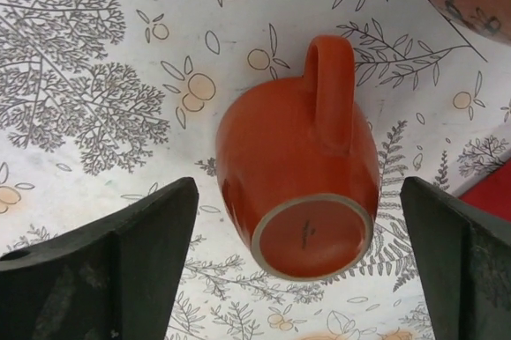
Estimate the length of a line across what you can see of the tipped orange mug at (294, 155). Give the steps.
True size ≈ 7.2 cm
Opposite edges: (277, 79), (322, 277)
Apparent size = √((322 - 277)² + (277 - 79)²) = 203 px
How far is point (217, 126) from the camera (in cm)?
15.4
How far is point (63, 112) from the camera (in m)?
0.14
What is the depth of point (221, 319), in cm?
21.7
